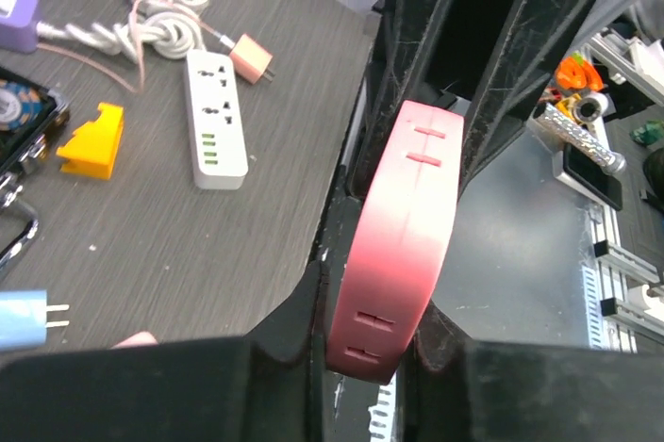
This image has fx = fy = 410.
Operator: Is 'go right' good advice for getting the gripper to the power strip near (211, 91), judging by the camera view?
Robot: No.
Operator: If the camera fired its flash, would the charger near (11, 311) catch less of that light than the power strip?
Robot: No.
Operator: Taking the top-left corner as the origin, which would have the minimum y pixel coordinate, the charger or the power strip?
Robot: The power strip.
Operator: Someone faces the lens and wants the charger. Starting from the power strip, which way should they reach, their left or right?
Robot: Right.
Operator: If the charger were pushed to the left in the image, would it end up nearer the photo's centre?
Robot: No.
